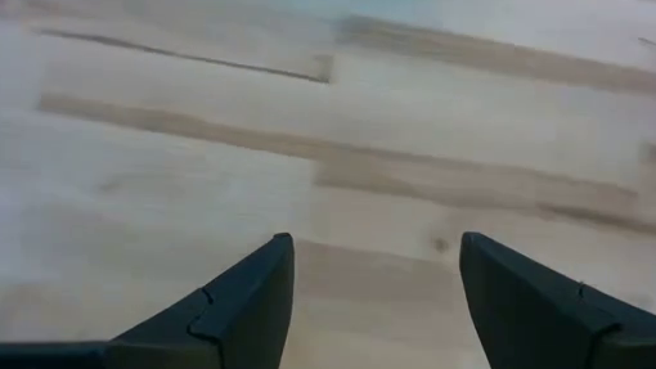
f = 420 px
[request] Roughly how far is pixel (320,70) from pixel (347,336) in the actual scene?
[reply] about 5.7 inches
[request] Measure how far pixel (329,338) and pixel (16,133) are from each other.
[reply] about 7.9 inches
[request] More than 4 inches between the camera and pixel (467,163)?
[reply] yes
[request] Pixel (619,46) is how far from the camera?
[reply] about 9.4 inches
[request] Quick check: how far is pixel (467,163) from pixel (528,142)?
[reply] about 1.5 inches
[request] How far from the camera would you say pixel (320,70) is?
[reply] about 9.3 inches
